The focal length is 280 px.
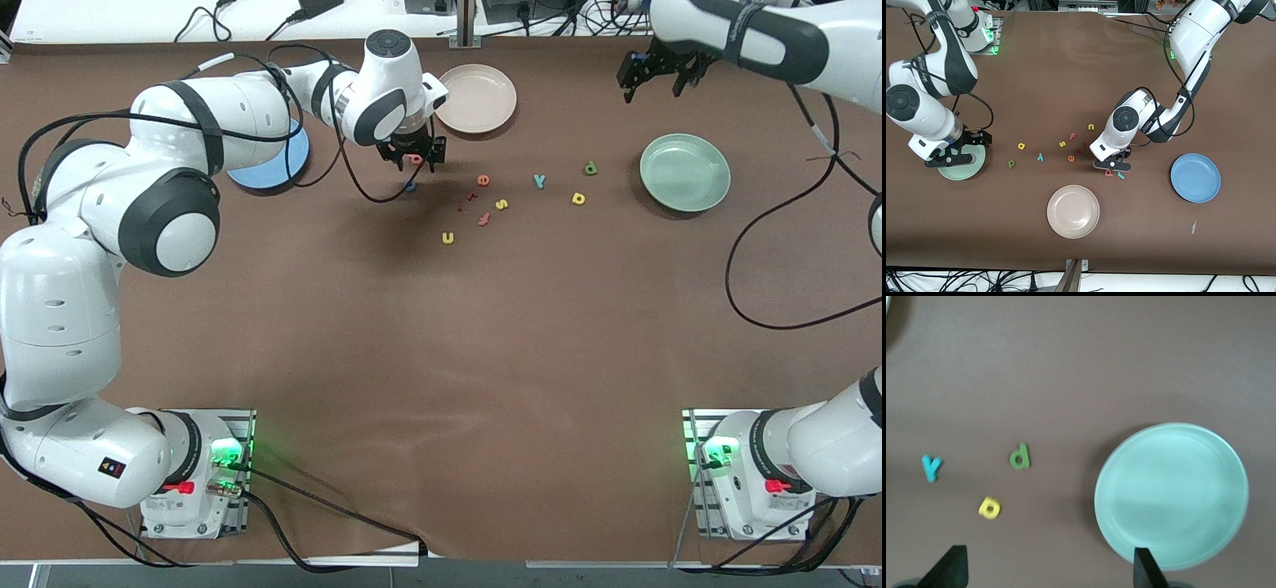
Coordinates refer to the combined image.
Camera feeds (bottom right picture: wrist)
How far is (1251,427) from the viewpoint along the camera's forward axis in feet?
1.252

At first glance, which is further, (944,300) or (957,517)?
(957,517)

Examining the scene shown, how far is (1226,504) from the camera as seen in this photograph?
0.384 meters

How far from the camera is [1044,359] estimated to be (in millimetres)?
357

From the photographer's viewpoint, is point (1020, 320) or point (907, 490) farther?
point (907, 490)

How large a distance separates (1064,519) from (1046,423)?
5.38 inches

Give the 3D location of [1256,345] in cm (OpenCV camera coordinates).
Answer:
(22.0, -12.0, 36.4)

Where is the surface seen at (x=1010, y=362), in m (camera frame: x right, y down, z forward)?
(-0.089, -0.100, 0.356)

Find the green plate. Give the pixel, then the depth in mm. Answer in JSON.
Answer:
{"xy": [1170, 493], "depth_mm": 388}

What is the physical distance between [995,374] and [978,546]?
9.54 inches

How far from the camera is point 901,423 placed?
36.4cm

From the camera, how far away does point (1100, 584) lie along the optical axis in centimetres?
41.3

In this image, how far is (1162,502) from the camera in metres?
0.389

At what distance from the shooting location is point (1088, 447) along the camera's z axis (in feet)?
1.240

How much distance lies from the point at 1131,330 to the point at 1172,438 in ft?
0.479

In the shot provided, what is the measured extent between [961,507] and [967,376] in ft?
0.586

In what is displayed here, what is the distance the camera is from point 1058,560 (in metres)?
0.404

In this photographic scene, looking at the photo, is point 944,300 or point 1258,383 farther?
point 1258,383
